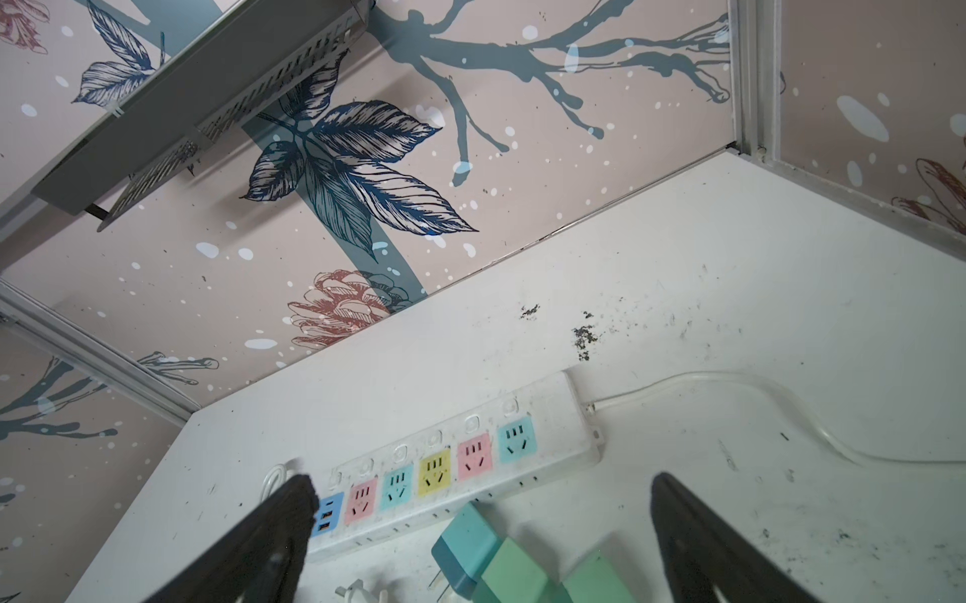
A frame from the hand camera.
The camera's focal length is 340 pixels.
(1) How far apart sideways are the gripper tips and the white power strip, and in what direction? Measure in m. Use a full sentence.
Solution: Relative to the jaws, the side-to-side position of the white power strip is 0.043 m to the right.
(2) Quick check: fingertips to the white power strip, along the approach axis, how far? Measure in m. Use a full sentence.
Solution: The remaining forward travel before the fingers are even with the white power strip is 0.148 m.
